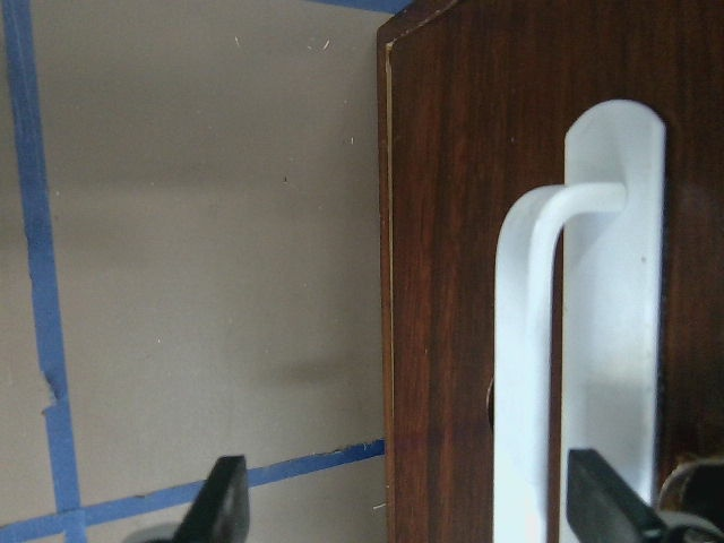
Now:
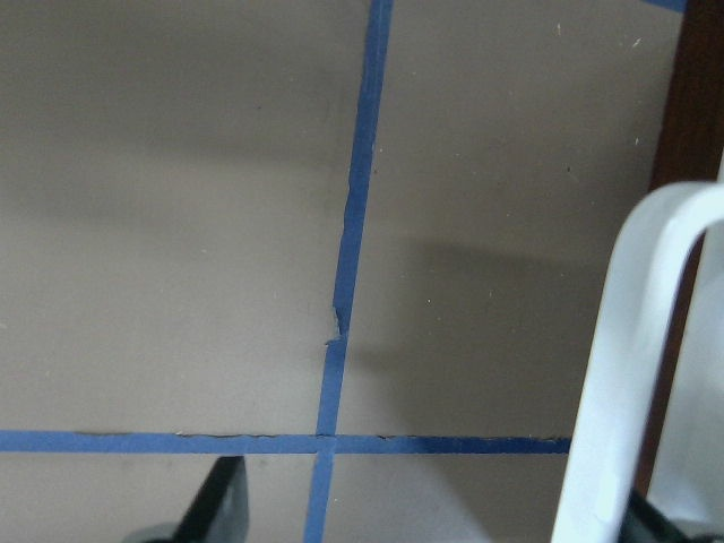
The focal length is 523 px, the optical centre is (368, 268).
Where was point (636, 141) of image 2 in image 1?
[352, 141]
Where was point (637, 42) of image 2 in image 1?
[328, 43]
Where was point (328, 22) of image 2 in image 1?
out of view
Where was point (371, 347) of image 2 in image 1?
[101, 404]
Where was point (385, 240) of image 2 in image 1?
[87, 287]
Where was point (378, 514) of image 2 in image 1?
out of view
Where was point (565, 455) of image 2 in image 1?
[357, 462]
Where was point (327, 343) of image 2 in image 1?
[43, 412]
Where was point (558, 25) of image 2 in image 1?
[235, 37]
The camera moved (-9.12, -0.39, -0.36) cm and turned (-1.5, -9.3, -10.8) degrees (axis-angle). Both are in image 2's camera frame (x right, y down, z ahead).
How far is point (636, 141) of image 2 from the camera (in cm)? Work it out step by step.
Match in image 1: (352, 141)
Lens distortion: small
Corrected for the turn = (352, 141) rotated by (1.5, 9.3, 10.8) degrees = (463, 132)
Parallax in x = 463 − 636 = -173 px
Pixels from centre = 463 − 368 = 95 px
Depth = (focal length × move right − pixels from centre × move ahead) ÷ parallax = (523 × (-9.12) − 95 × (-0.36)) ÷ (-173) = (-4769.76 − (-34.2)) ÷ (-173) = -4735.56 ÷ (-173) = 27.4 cm
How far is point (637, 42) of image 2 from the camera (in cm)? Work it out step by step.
Match in image 1: (328, 43)
Lens distortion: small
Corrected for the turn = (328, 43) rotated by (1.5, 9.3, 10.8) degrees = (458, 29)
Parallax in x = 458 − 637 = -179 px
Pixels from centre = 458 − 368 = 90 px
Depth = (focal length × move right − pixels from centre × move ahead) ÷ parallax = (523 × (-9.12) − 90 × (-0.36)) ÷ (-179) = (-4769.76 − (-32.4)) ÷ (-179) = -4737.36 ÷ (-179) = 26.5 cm
